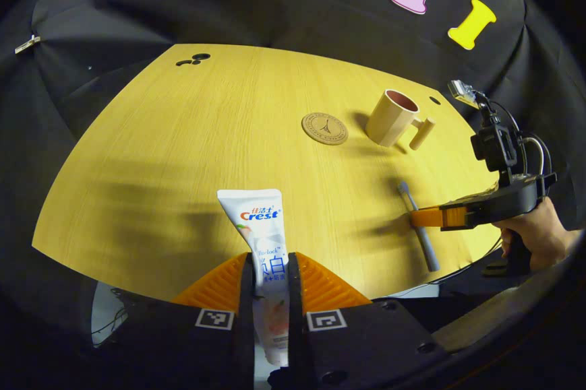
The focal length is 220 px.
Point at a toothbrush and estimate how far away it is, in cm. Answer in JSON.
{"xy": [401, 187], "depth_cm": 33.1}
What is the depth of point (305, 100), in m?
0.460
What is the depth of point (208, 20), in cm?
52.1
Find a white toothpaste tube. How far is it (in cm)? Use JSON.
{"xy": [251, 205], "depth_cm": 13.1}
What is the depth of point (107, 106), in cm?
36.6
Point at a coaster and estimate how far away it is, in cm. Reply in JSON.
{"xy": [324, 126], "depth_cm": 40.7}
